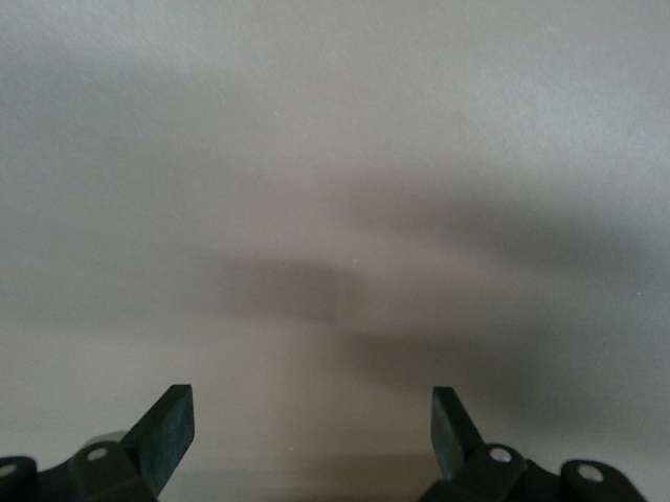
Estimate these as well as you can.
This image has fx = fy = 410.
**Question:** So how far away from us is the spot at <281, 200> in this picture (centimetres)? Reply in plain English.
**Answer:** The distance from the camera to the spot at <281, 200> is 20.9 cm.

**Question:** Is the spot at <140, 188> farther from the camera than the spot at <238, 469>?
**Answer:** No.

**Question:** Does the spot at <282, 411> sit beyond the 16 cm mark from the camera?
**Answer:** Yes.

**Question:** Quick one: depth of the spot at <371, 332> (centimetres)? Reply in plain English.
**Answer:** The camera is separated from the spot at <371, 332> by 23.4 cm.

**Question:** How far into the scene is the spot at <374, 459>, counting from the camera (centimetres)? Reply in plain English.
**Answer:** Looking through the camera, the spot at <374, 459> is about 26.6 cm away.

